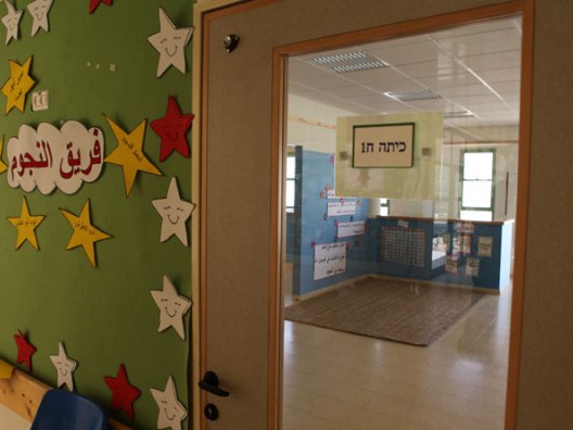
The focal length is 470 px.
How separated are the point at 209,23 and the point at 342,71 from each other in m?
0.48

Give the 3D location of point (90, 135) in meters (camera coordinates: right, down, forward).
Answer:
(-0.83, -0.34, 1.96)

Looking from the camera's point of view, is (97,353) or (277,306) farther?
(97,353)

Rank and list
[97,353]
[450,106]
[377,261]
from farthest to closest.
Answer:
[97,353] → [377,261] → [450,106]

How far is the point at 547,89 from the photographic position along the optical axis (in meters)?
1.03

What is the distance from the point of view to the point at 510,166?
43.7 inches

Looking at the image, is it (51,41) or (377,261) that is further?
(51,41)

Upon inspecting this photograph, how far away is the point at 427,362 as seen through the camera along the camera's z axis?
2413 millimetres

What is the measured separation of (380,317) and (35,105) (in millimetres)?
2014

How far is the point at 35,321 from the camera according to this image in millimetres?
2350

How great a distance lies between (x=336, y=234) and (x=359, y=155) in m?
0.37

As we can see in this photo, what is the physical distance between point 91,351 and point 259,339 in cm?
97

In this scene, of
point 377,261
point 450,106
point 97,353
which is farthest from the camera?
point 97,353

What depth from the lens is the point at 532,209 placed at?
1060 mm

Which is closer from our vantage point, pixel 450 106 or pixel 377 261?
pixel 450 106

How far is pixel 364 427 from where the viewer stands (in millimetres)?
2822

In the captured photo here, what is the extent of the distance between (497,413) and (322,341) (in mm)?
917

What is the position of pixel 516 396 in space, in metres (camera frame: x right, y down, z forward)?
(0.52, 0.41, 1.09)

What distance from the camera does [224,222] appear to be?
1578mm

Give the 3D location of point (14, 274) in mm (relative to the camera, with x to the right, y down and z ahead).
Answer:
(-1445, 315, 2440)

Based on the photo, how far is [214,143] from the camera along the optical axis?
159 cm

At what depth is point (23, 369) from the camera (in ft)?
7.97

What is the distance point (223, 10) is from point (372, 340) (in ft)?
6.52
